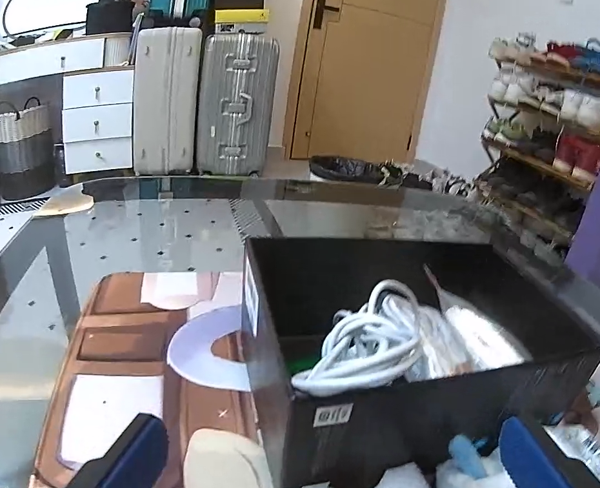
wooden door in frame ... True.
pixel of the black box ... (377,427)
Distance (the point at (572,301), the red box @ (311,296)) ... Red box not visible.
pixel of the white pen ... White pen not found.
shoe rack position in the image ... (551,130)
